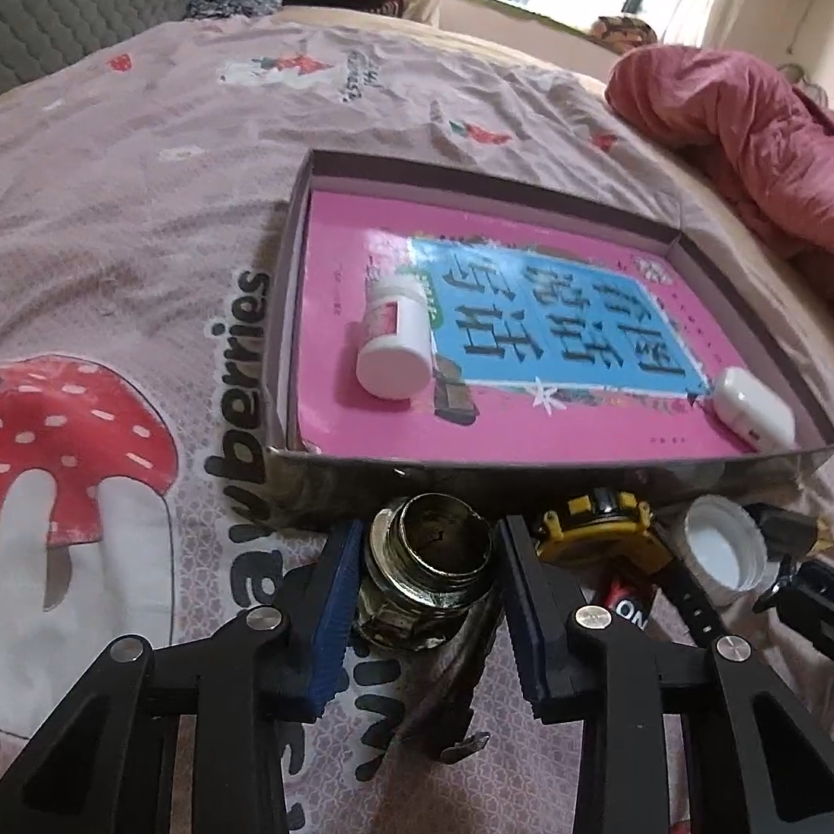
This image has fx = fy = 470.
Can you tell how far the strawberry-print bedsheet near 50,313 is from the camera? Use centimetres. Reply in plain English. The strawberry-print bedsheet near 50,313 lies at roughly 15.8 cm from the camera.
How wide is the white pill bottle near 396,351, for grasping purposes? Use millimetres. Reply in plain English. The white pill bottle near 396,351 is approximately 24 mm in width.
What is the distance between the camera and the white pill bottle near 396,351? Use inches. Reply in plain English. The camera is separated from the white pill bottle near 396,351 by 6.2 in.
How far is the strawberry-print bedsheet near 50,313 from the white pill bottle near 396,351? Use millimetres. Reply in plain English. The white pill bottle near 396,351 lies at a distance from the strawberry-print bedsheet near 50,313 of about 164 mm.
